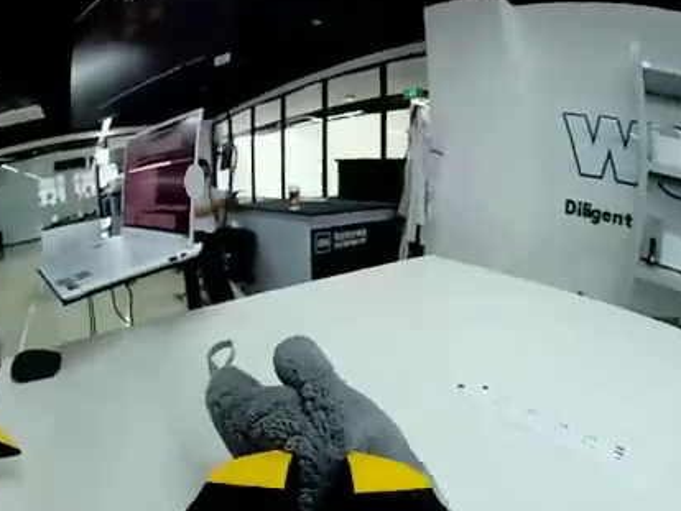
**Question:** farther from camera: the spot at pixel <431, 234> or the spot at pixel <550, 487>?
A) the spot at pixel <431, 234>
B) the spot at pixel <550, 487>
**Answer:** A)

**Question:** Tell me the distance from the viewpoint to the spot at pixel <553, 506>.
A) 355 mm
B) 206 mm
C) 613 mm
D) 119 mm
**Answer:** B)

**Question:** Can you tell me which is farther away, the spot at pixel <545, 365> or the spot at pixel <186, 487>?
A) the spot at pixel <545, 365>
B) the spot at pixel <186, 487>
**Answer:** A)

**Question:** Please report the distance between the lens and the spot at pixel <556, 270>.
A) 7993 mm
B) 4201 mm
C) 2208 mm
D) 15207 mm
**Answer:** C)

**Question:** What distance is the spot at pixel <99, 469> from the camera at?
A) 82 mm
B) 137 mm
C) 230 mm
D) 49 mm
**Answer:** C)

